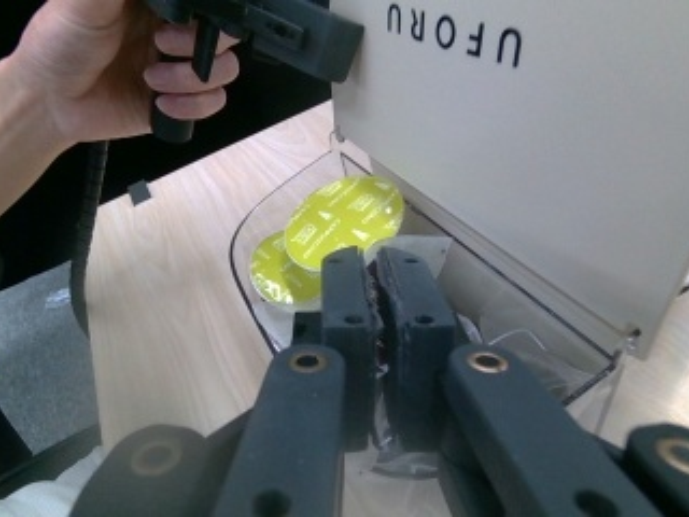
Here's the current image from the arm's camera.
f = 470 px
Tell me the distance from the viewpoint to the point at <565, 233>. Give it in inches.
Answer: ~4.9 inches.
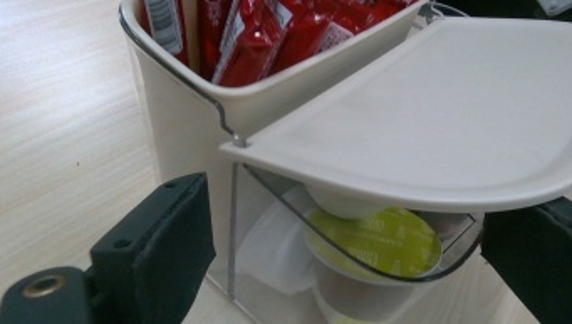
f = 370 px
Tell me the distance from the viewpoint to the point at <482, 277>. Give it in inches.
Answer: ~9.4 inches.
